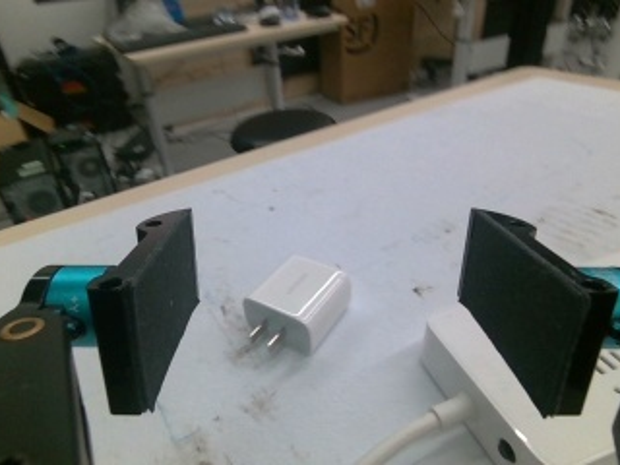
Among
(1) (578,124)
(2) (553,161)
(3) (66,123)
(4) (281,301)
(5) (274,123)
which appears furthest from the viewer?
(3) (66,123)

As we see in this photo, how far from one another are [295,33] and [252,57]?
903 millimetres

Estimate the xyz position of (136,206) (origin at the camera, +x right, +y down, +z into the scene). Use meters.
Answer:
(-0.167, -0.025, 0.398)

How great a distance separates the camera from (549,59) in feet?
7.77

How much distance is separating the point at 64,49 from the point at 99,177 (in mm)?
1276

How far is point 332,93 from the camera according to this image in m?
2.76

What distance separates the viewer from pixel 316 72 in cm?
281.3

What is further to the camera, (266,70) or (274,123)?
(266,70)

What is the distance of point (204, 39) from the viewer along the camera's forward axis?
4.431 feet

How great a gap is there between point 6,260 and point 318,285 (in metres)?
0.27

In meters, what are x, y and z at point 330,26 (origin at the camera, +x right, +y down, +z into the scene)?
(0.072, -0.748, 1.524)

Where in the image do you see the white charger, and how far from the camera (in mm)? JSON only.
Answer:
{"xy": [299, 303], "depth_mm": 238}

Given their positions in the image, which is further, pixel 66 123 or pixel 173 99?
pixel 66 123

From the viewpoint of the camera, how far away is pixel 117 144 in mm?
2367

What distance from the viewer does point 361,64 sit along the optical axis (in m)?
2.60

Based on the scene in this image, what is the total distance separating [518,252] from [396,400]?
0.15 metres

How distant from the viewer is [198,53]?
4.300 feet

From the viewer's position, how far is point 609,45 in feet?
8.33
